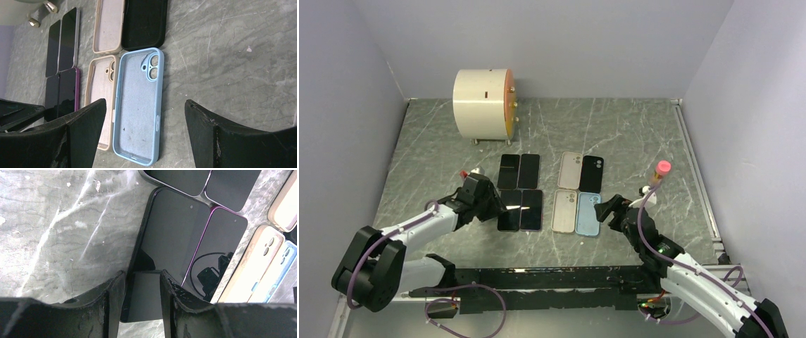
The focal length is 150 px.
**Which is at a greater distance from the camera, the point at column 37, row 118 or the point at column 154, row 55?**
The point at column 37, row 118.

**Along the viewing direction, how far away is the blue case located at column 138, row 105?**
Roughly 21.4 centimetres.

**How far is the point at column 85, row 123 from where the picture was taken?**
Roughly 10.1 centimetres.

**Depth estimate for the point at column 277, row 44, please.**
Roughly 13.8 centimetres.

